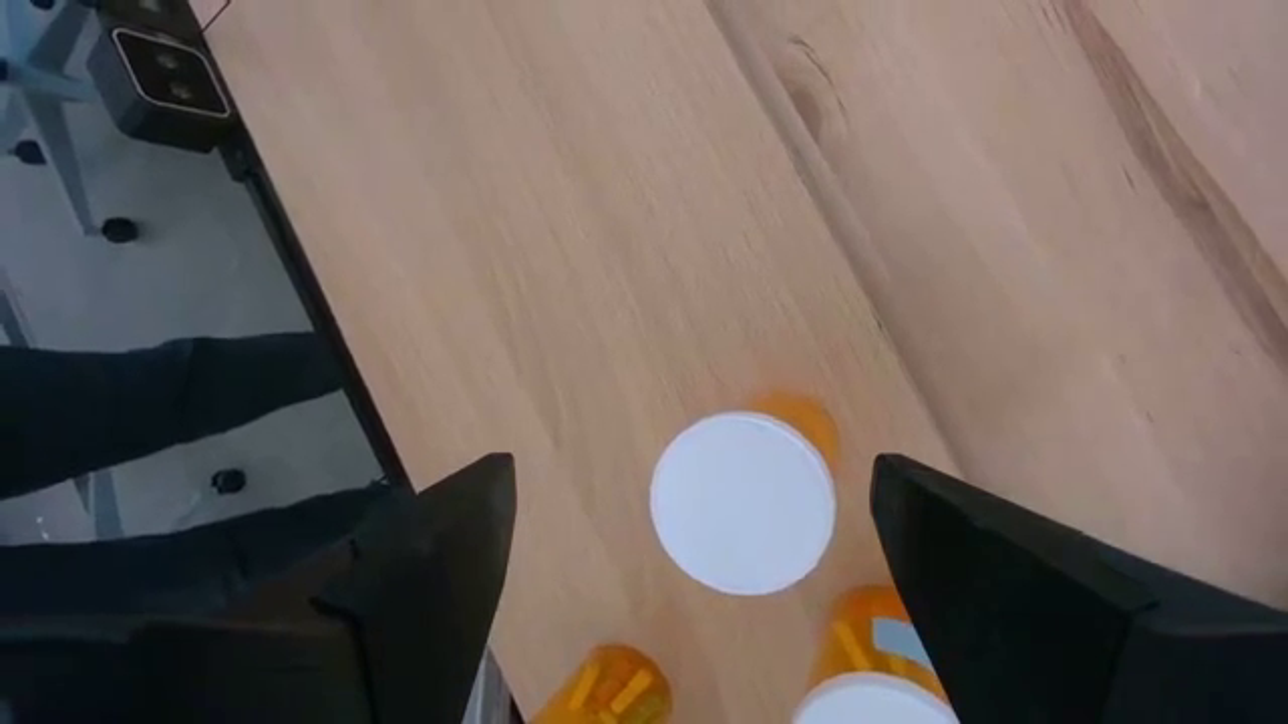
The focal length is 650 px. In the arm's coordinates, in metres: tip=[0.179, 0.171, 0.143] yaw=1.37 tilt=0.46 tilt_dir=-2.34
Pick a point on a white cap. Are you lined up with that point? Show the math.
White cap: at (745, 495)
Spot straight below the gripper: (763, 423)
Error right in the picture ≈ -0.003 m
Error up in the picture ≈ -0.018 m
Picture right, in the arm's axes = (cos(yaw), sin(yaw)) = (cos(1.37), sin(1.37)) = (0.199, 0.980)
Picture up, in the arm's axes = (-sin(yaw), cos(yaw)) = (-0.980, 0.199)
Move = error right × picture right + error up × picture up = -0.003 × (0.199, 0.980) + (-0.018) × (-0.980, 0.199) = (0.017, -0.007) m
Goal = tip + move = (0.179, 0.171) + (0.017, -0.007) = (0.196, 0.164) m
Distance to move = √(0.017² + (-0.007)²) = 0.018 m
Lined up (within 0.02 m)? 0.018 < 0.02, so yes
